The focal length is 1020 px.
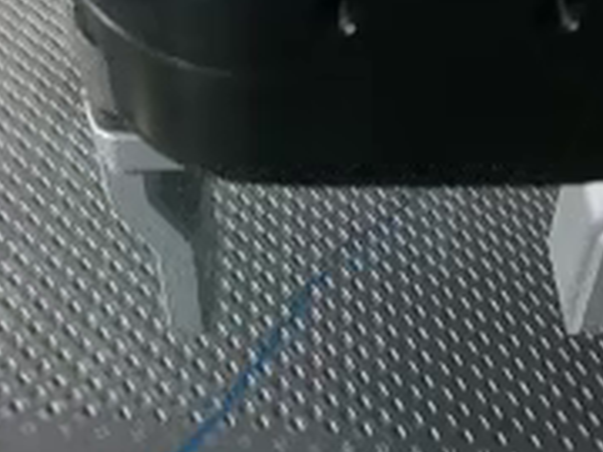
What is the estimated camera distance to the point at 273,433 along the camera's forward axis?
575 millimetres

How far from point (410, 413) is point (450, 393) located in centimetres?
3.2

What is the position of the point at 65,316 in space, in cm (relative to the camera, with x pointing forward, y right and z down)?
(62.5, -14.5, 5.6)

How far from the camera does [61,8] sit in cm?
89.4

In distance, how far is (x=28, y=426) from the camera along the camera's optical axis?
0.560m

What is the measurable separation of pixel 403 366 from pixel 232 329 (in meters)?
0.109

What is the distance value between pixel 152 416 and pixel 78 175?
8.81 inches

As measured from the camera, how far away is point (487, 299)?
0.679m

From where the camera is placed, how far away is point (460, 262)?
704mm

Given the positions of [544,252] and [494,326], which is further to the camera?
[544,252]

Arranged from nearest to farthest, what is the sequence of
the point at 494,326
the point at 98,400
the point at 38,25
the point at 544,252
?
the point at 98,400 → the point at 494,326 → the point at 544,252 → the point at 38,25

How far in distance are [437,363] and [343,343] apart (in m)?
0.060

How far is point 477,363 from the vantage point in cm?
63.5

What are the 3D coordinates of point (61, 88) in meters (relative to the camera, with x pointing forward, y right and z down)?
(0.806, -0.188, -0.107)

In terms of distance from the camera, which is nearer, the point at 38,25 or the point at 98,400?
the point at 98,400

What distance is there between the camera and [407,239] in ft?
2.350

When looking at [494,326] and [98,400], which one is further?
[494,326]

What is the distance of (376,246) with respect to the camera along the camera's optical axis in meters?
0.707

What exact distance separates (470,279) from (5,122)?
361mm

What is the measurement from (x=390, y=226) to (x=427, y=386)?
0.148 m

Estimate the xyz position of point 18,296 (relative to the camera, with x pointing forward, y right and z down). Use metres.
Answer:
(0.634, -0.176, 0.044)

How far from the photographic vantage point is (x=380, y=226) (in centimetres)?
72.4

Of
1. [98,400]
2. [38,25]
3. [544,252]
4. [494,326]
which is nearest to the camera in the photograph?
[98,400]
